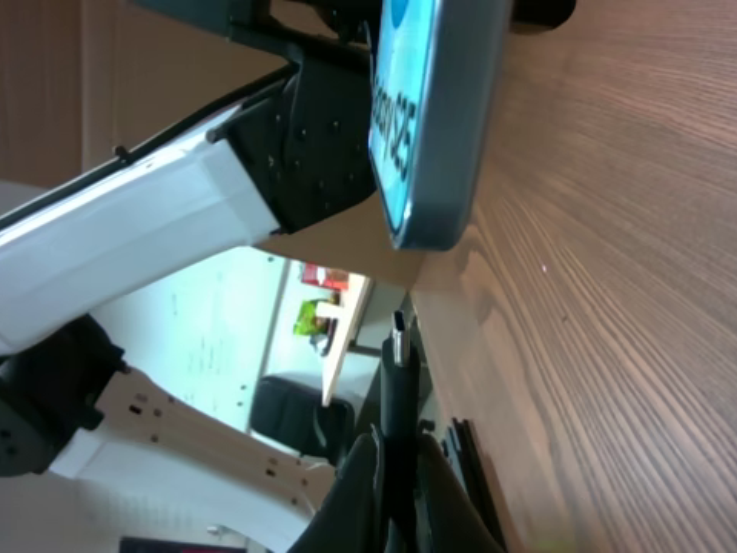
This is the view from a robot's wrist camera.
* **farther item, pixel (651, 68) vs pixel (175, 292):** pixel (175, 292)
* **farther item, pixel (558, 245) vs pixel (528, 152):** pixel (528, 152)
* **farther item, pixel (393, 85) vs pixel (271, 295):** pixel (271, 295)
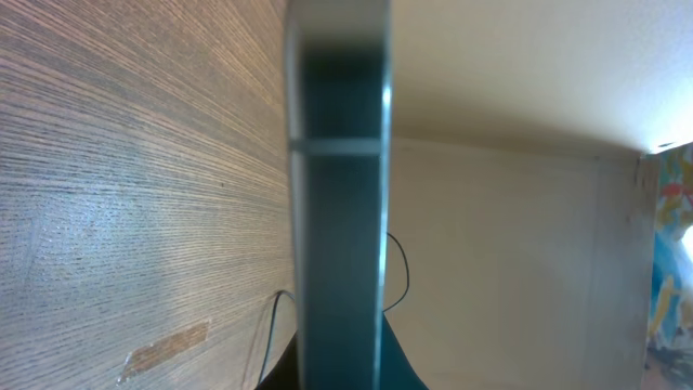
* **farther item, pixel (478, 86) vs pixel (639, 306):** pixel (639, 306)
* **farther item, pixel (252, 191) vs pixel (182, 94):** pixel (252, 191)
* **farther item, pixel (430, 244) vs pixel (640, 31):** pixel (430, 244)
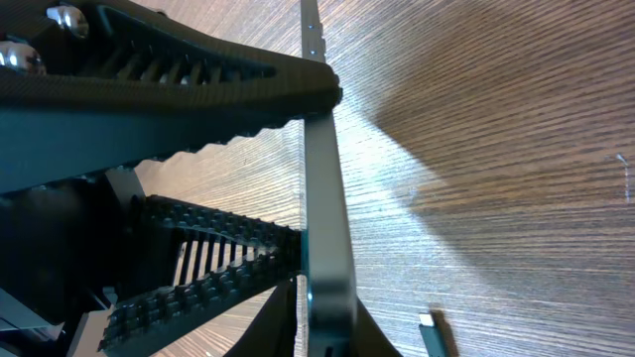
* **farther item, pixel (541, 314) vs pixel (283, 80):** pixel (541, 314)
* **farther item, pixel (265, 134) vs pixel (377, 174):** pixel (265, 134)
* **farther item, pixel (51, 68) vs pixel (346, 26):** pixel (346, 26)
